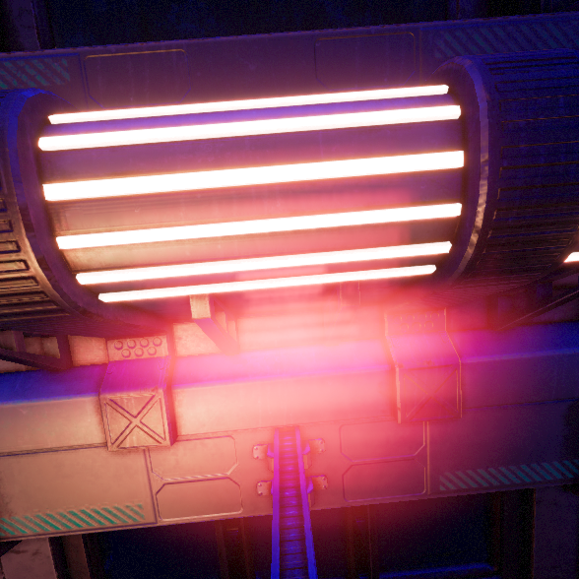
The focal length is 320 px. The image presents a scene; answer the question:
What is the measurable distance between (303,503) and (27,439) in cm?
187

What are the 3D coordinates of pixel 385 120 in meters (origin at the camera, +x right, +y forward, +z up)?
(0.32, 1.07, 0.56)

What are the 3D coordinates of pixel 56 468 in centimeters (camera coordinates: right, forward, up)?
(-155, 205, -119)

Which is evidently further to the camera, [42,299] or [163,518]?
[163,518]

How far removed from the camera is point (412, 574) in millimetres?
2983

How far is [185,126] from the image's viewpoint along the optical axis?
1059mm

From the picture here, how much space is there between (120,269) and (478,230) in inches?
50.1

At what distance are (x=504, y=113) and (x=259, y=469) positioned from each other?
226cm

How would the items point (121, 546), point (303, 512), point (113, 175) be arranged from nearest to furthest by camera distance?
1. point (113, 175)
2. point (303, 512)
3. point (121, 546)

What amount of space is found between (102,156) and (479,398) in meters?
2.45

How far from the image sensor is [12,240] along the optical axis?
993mm

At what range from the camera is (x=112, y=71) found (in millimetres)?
1808

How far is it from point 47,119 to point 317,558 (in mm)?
3897

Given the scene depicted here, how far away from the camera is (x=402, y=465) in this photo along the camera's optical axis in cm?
214

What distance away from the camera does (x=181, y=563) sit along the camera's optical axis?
2.95 m

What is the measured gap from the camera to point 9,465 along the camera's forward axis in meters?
2.04

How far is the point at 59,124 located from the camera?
3.63 feet

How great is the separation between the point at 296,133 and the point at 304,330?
136cm

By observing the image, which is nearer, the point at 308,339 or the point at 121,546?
the point at 308,339

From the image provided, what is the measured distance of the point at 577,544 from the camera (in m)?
2.73

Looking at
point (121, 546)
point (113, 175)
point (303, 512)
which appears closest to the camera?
point (113, 175)

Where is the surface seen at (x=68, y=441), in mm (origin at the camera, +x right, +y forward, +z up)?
(-1444, 2022, -997)
